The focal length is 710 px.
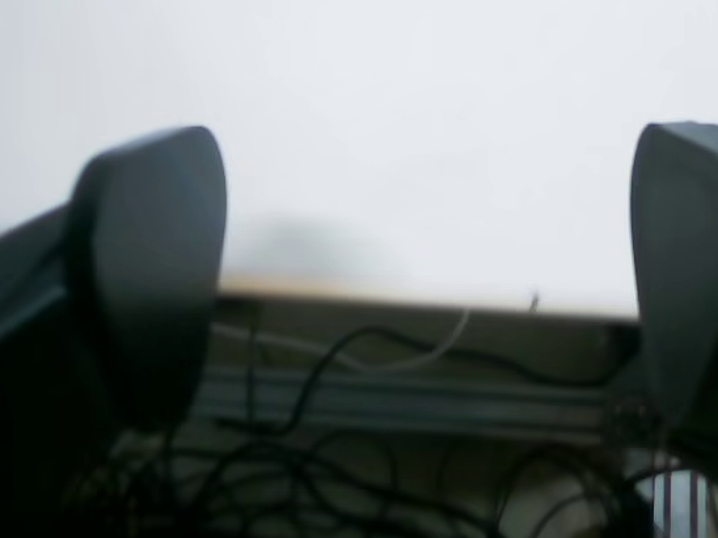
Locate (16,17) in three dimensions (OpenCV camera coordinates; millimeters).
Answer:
(-94, -70, 204)

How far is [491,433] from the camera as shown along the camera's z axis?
861mm

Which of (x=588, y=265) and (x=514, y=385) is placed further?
(x=514, y=385)

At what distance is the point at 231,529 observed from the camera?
96.1cm

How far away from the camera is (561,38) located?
0.567ft

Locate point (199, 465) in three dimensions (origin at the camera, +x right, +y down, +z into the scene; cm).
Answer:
(-20.2, 25.3, 98.0)

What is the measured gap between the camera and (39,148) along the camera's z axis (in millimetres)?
199

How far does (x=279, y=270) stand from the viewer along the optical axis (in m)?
0.18

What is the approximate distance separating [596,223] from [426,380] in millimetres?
740

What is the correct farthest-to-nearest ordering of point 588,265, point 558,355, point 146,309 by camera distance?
1. point 558,355
2. point 588,265
3. point 146,309

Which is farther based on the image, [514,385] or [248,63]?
[514,385]

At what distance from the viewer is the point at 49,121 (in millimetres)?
199

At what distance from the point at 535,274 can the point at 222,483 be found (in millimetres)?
874

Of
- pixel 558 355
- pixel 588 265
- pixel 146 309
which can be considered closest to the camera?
pixel 146 309

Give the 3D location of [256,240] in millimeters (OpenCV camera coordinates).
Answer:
(-25, -7, 183)

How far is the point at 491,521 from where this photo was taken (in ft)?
2.91

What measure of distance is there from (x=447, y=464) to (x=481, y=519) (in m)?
0.08

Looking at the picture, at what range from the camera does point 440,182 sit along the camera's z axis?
177mm

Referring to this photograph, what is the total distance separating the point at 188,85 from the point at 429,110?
0.06 m

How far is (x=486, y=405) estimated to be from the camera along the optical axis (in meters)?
0.87

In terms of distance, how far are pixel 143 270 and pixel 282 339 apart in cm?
85.5

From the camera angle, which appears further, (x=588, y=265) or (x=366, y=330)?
(x=366, y=330)

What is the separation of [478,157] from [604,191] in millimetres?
32
